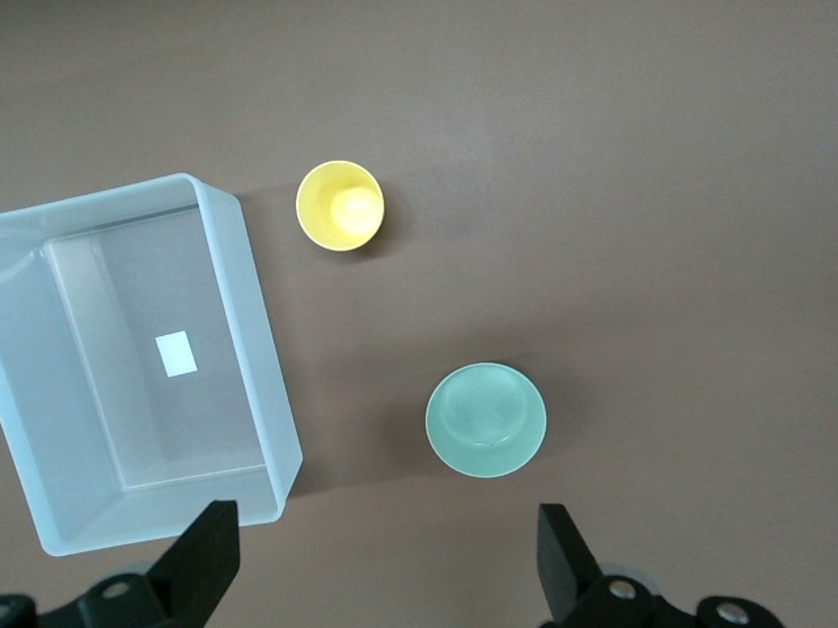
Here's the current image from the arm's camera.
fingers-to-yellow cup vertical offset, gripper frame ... 16 cm up
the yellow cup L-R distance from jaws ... 8 cm left
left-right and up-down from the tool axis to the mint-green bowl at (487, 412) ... 8 cm right / 7 cm down
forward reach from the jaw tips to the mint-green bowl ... 38 cm
